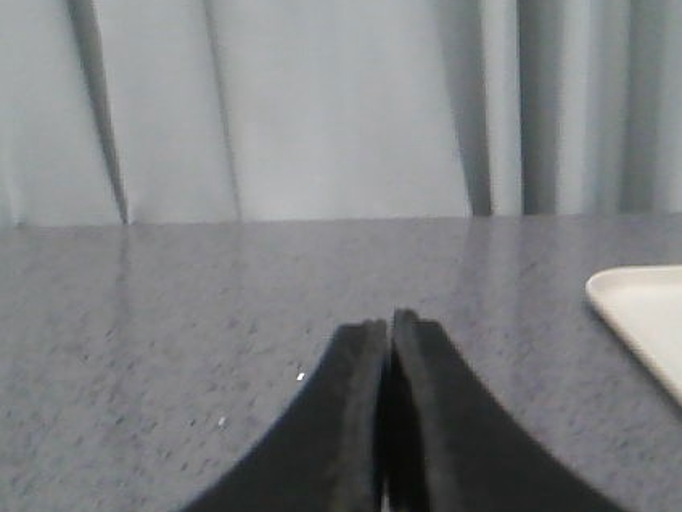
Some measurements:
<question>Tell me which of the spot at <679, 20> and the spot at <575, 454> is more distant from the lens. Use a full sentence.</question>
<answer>From the camera's viewpoint, the farther of the spot at <679, 20> and the spot at <575, 454> is the spot at <679, 20>.</answer>
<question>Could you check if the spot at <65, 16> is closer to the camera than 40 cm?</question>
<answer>no</answer>
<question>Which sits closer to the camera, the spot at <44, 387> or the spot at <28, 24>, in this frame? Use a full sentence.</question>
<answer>Between the spot at <28, 24> and the spot at <44, 387>, the nearer to the camera turns out to be the spot at <44, 387>.</answer>
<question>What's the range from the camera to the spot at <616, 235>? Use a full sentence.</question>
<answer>From where the picture was taken, the spot at <616, 235> is about 56.9 cm away.</answer>
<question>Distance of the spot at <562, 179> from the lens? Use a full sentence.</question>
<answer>The spot at <562, 179> has a depth from the camera of 64.6 cm.</answer>
